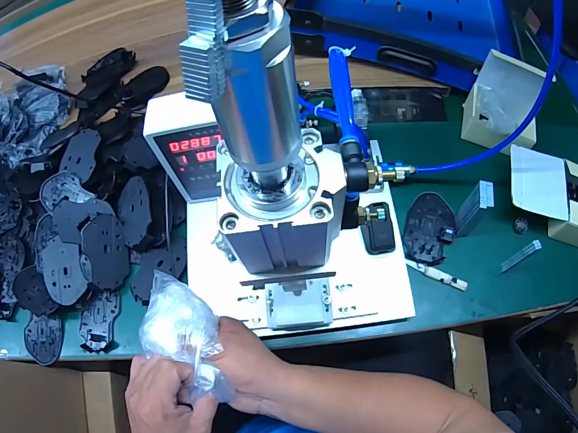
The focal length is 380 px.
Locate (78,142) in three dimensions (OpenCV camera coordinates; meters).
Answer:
(-0.367, -0.140, 0.586)

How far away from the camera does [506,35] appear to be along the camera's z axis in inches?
26.80

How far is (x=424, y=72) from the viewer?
623mm

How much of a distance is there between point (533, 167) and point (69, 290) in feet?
2.484

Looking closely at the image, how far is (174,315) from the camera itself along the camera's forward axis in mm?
362

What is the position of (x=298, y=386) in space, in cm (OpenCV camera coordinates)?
(0.9, 16.5, 34.4)

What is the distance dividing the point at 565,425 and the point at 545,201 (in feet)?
2.059

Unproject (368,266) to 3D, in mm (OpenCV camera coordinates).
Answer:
(106, 66, 496)

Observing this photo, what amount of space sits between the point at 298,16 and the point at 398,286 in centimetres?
46.5

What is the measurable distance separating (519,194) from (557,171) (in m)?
0.106

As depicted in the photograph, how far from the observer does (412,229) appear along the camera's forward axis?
543mm

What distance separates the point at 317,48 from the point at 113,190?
1.398ft

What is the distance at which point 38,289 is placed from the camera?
1.701 feet

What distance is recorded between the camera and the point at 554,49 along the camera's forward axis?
0.885 feet

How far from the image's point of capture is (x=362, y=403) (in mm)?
346

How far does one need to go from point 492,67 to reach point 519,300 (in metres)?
0.376

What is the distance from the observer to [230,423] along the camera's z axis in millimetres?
560

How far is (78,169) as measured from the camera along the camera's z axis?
0.572 m
